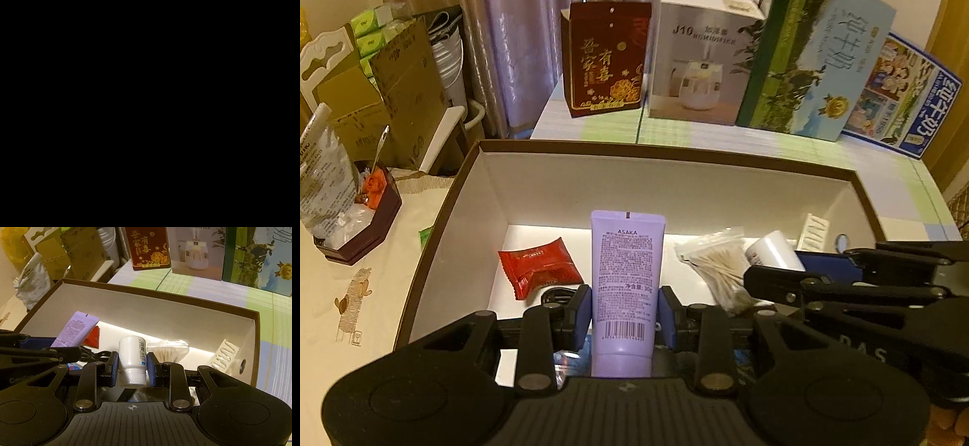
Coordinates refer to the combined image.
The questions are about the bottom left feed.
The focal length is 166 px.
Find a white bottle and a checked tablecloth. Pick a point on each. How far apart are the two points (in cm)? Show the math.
White bottle: at (133, 360), depth ≈ 12.9 cm
Checked tablecloth: at (275, 305), depth ≈ 27.7 cm
Offset across the image ≈ 33.2 cm
Depth offset = 27.7 − 12.9 = 14.8 cm
Distance = √(offset across the image² + depth offset²) = √(33.2² + 14.8²) = 36.3 cm
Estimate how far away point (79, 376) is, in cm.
8.4
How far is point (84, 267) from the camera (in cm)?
104.7
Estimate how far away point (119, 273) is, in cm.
47.6
